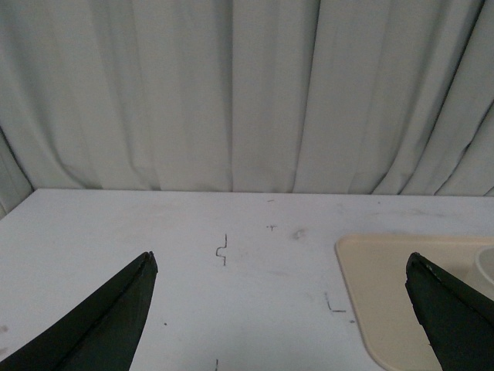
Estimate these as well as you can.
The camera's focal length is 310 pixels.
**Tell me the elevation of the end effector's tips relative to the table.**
9.8 inches

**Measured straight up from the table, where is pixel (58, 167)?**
2.4 inches

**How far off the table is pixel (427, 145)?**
4.5 inches

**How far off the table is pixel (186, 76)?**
8.9 inches

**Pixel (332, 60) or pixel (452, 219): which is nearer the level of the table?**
pixel (452, 219)

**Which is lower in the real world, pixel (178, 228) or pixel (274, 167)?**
pixel (178, 228)

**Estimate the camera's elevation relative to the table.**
12.6 inches

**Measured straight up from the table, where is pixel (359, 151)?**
4.0 inches

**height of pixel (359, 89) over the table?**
8.3 inches

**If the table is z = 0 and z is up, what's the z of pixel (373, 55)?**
10.3 inches

